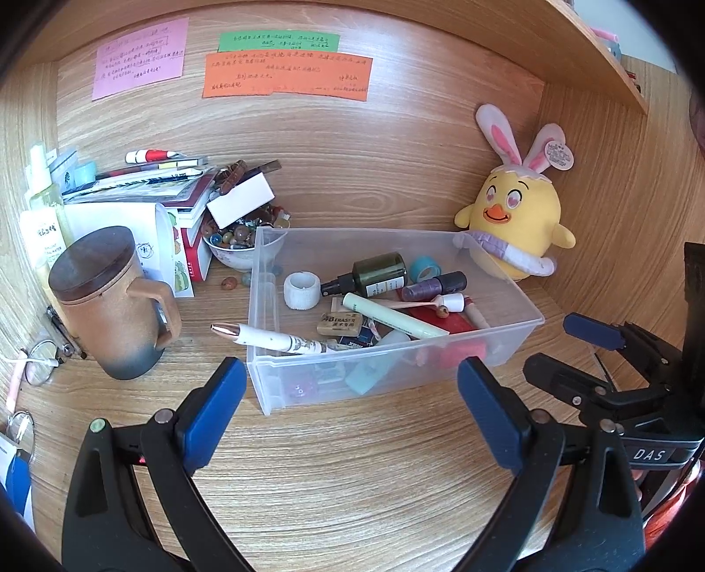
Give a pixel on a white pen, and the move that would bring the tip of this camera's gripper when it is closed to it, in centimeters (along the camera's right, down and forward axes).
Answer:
(265, 337), offset (-5.1, -0.4, 2.1)

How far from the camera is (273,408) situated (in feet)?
0.648

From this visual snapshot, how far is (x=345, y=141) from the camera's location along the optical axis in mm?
329

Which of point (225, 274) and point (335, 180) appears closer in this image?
point (225, 274)

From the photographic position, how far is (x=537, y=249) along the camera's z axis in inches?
12.32

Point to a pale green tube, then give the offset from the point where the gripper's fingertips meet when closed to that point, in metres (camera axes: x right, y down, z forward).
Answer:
[392, 316], offset (0.038, -0.006, 0.118)

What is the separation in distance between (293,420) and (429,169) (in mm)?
383

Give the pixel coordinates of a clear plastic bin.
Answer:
[502,348]

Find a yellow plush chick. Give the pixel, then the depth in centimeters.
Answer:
[516,229], 31.8 centimeters

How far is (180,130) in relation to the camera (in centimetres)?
25.3

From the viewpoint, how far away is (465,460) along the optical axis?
17.7 centimetres

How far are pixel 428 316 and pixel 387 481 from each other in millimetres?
174

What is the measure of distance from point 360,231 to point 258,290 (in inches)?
5.41

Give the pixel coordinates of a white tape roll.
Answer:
(301, 289)

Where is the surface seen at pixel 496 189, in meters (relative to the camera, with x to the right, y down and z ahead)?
(0.213, -0.142, 0.342)

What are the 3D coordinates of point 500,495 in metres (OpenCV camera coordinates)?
(0.122, 0.173, 0.147)

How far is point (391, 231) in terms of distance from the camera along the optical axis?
11.78 inches

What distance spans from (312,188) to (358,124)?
110 millimetres

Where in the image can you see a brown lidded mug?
(110,304)

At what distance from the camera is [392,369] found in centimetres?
19.0

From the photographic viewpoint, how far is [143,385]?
182 mm

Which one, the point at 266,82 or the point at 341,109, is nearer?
the point at 266,82

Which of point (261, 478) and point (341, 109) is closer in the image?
point (261, 478)
